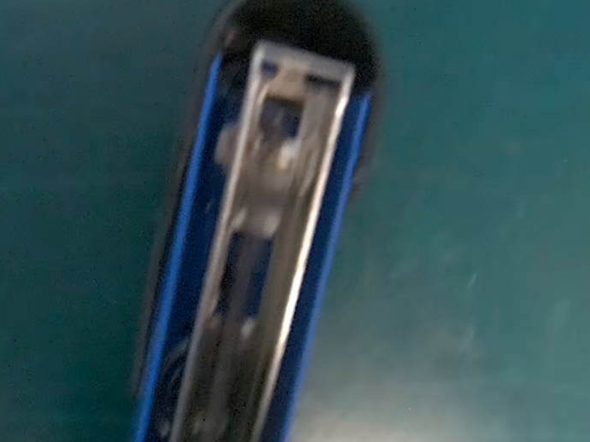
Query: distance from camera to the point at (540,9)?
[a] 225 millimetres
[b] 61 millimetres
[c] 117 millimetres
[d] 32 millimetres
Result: [c]
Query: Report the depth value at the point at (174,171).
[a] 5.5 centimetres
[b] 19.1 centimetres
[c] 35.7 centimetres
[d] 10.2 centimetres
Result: [d]
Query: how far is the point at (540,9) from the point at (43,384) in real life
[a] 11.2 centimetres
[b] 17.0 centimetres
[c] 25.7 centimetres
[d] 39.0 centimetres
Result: [a]
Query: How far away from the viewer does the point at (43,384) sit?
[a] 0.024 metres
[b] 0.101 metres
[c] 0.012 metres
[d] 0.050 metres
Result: [b]
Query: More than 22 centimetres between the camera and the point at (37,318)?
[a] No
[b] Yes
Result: [a]
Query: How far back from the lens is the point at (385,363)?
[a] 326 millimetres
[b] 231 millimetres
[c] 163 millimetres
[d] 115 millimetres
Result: [d]
